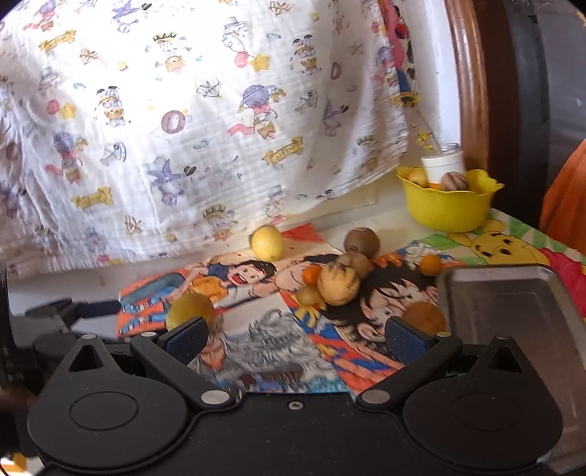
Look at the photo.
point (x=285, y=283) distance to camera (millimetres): 402
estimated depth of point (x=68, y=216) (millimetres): 317
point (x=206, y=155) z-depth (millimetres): 361
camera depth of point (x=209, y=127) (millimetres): 346
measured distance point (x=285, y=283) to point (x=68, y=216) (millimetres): 368
